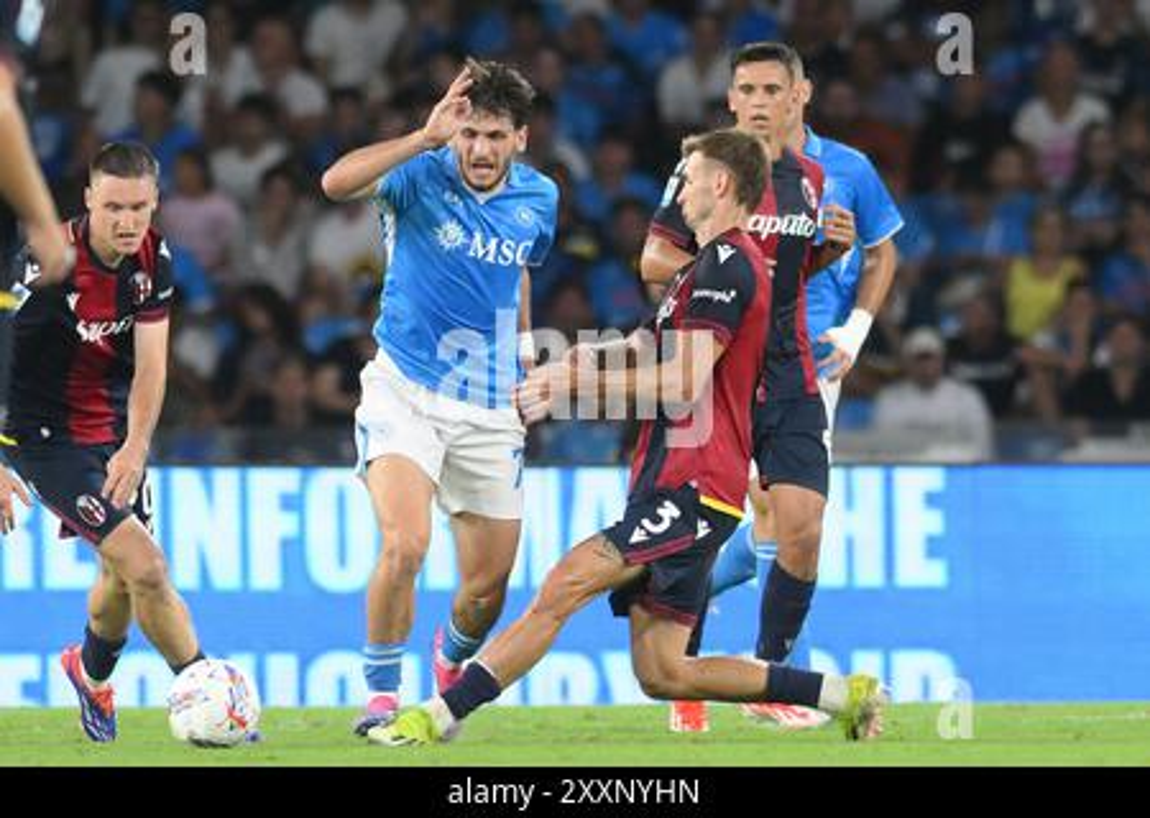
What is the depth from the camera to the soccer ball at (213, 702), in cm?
969.5
